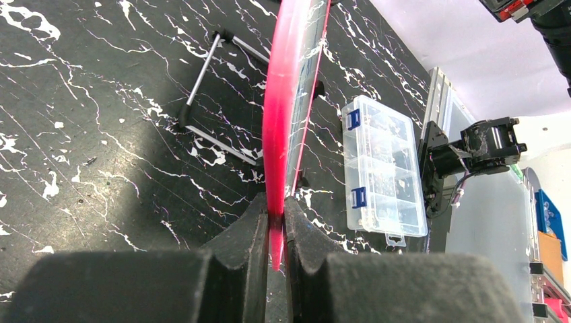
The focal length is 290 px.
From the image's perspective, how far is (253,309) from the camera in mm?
60

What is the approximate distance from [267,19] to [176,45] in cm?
15.9

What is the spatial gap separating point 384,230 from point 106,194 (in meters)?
0.326

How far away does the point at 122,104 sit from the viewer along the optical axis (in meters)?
0.278

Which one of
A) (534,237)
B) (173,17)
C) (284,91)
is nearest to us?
(284,91)

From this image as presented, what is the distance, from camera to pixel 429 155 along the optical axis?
0.569 metres

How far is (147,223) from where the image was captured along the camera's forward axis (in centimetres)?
26.3

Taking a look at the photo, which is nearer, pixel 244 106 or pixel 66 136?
pixel 66 136

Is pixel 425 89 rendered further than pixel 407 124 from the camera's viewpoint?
Yes

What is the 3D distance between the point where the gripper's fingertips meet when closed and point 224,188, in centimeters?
17.7

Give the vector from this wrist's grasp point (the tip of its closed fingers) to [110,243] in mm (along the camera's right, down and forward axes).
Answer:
(-140, 49, 93)

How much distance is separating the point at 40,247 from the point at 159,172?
0.107 m

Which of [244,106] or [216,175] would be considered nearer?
[216,175]

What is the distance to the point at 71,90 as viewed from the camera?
256 mm

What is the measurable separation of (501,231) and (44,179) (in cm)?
89.4

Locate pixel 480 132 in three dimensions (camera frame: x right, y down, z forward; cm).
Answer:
(34.4, -5.6, 49.4)

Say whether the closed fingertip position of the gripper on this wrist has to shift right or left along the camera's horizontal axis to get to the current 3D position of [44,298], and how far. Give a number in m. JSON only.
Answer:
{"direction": "left", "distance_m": 0.023}

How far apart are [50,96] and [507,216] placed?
968 mm

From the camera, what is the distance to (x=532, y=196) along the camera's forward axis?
3.027 feet

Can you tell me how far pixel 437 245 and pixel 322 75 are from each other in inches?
14.50

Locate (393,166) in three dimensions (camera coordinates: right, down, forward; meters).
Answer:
(0.172, 0.003, 0.442)

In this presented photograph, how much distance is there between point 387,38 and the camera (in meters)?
0.631

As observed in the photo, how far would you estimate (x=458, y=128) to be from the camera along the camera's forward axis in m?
0.723

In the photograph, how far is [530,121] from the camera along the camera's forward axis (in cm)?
45.7

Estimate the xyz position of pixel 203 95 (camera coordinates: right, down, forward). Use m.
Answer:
(-0.087, -0.079, 0.331)

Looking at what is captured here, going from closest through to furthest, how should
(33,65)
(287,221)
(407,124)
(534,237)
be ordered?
1. (287,221)
2. (33,65)
3. (407,124)
4. (534,237)

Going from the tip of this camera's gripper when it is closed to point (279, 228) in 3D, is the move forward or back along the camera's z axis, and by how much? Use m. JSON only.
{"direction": "back", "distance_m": 0.033}
